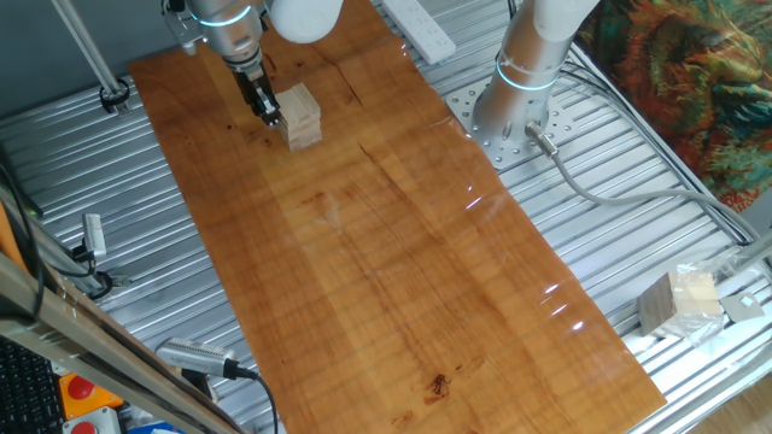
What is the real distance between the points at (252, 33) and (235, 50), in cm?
3.9
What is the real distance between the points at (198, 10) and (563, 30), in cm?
59.6
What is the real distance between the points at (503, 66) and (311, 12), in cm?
45.5
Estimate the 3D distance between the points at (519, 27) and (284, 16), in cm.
44.3
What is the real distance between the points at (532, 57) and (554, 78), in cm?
9.4
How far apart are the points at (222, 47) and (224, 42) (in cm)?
1.4
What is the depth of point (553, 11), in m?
0.897
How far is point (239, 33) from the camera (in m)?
0.890
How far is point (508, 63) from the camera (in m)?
1.058
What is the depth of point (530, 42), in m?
0.984
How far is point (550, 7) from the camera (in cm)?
89.0
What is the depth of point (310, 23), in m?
0.782
